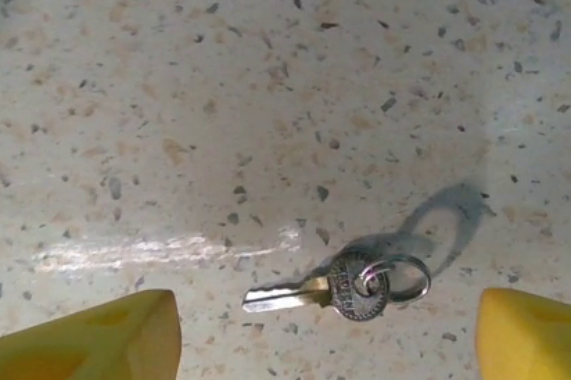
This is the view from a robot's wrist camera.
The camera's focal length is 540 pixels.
Moving straight along its axis, the tool tip reaches the level of the key @ (338, 287) after 2 centimeters.
